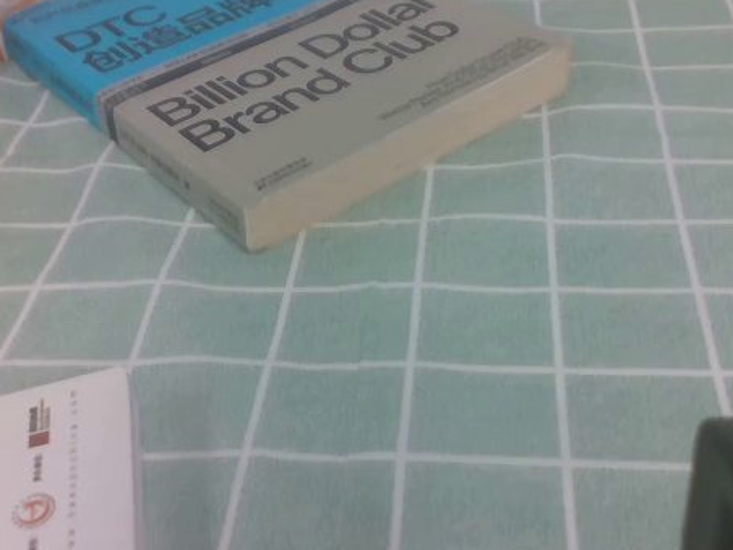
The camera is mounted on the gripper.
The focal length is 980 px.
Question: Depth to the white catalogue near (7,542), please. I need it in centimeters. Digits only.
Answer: 27.2

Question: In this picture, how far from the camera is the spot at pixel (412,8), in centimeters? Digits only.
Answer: 50.0

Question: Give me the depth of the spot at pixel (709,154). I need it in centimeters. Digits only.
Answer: 41.8

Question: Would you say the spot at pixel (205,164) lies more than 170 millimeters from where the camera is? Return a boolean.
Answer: True

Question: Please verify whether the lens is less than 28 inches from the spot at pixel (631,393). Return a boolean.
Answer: True

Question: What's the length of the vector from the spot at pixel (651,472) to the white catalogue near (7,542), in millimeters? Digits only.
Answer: 185

